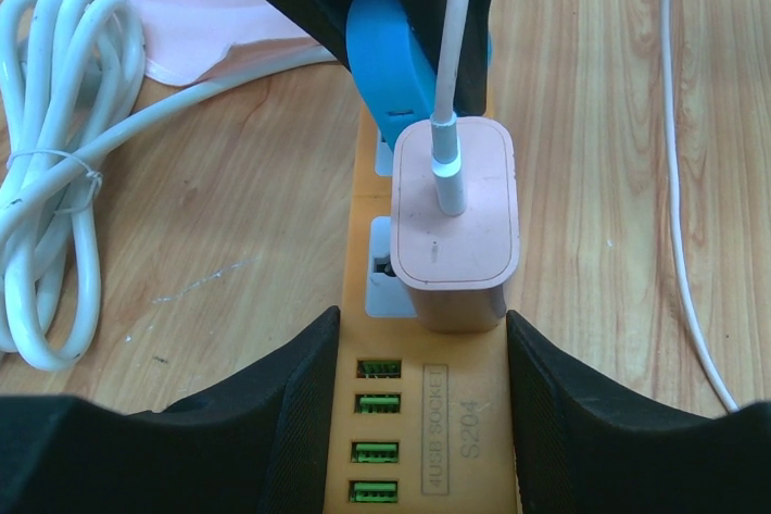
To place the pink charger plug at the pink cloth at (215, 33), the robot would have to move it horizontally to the left in the image.
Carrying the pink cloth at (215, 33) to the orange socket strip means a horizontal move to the right in the frame.
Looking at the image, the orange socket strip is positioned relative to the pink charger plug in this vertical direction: down.
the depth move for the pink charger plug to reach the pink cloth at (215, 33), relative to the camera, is farther
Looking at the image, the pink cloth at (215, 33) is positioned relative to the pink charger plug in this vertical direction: up.
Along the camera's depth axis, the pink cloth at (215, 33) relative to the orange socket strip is farther.
